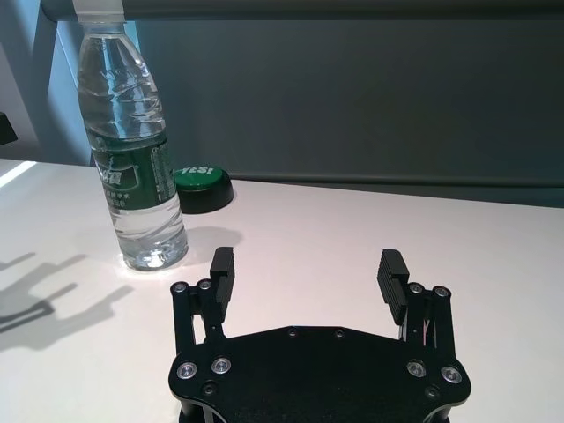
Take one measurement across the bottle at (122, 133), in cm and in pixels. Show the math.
True size ≈ 5.7 cm
Endpoints: (89, 142), (164, 122)
Apparent size = sqrt((164 - 89)^2 + (142 - 122)^2) = 78 px
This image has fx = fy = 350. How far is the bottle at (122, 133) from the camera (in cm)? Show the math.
Depth = focal length * true size / apparent size = 350 * 5.7 / 78 = 25.6 cm
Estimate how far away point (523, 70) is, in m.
0.815
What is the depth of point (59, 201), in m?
0.446
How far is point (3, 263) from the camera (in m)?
0.334
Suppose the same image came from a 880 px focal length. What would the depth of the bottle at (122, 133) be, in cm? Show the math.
Depth = focal length * true size / apparent size = 880 * 5.7 / 78 = 64.3 cm
